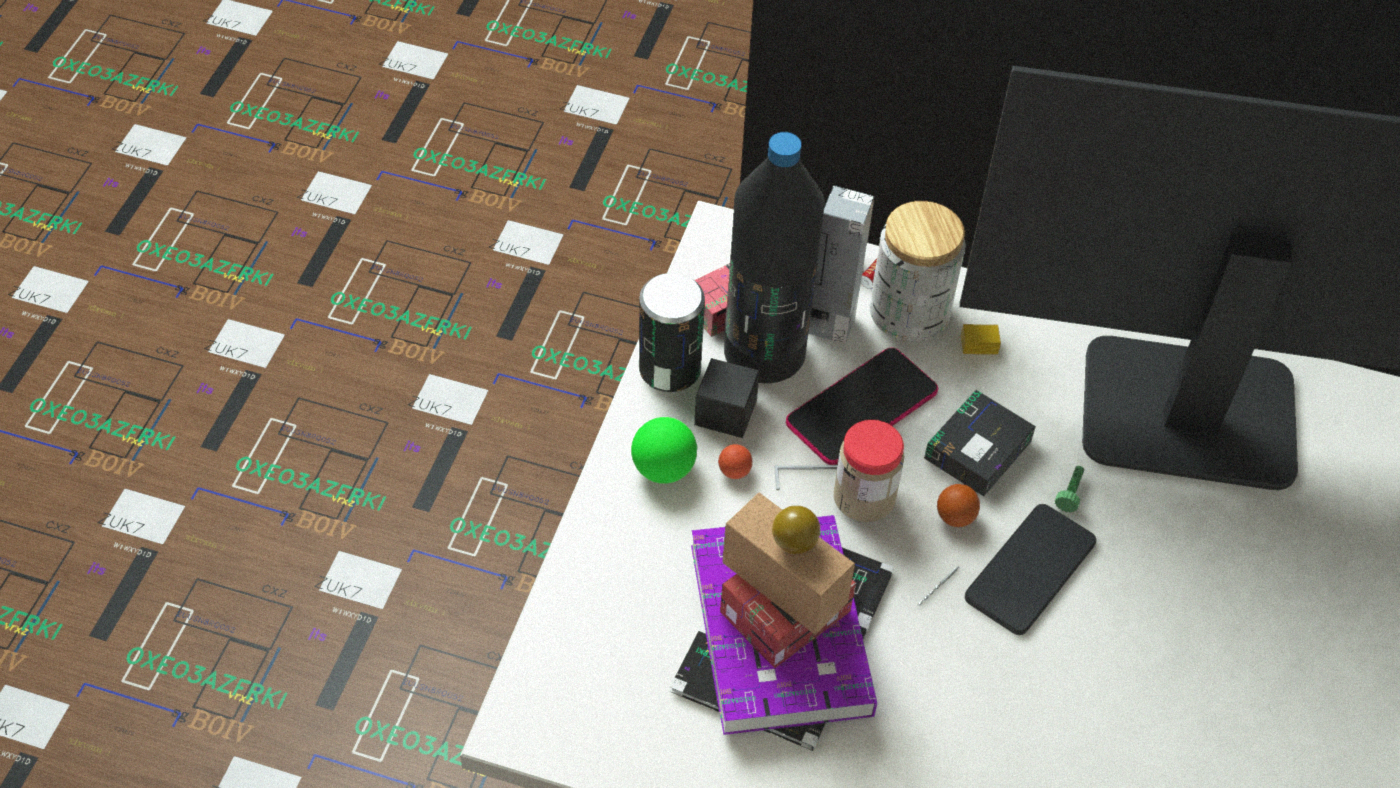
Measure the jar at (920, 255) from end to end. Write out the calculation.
True size ~ 15.1 cm
Opposite edges: (906, 340), (929, 202)
Apparent size = sqrt((929 - 906)**2 + (340 - 202)**2) = 140 px
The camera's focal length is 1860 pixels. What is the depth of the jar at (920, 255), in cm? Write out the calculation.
Distance from the camera = focal length * true size / apparent size = 1860 * 15.1 / 140 = 200.6 cm
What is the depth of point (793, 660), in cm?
171.9
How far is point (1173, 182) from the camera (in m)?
1.694
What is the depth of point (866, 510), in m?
1.836
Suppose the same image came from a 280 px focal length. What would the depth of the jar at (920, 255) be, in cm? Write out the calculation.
Distance from the camera = focal length * true size / apparent size = 280 * 15.1 / 140 = 30.2 cm
